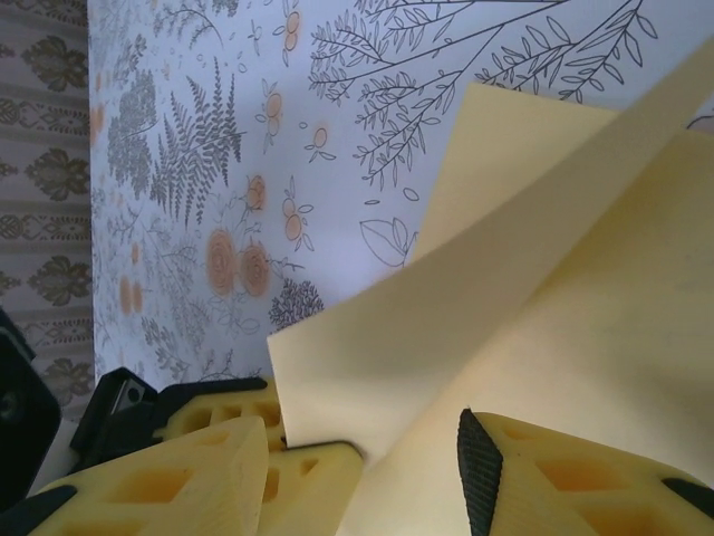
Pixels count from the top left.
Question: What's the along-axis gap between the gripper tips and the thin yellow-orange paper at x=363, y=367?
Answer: about 2.3 cm

